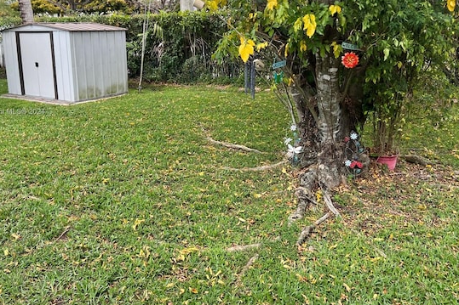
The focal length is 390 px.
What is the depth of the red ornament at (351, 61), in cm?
278.3
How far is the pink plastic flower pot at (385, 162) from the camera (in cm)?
362.9
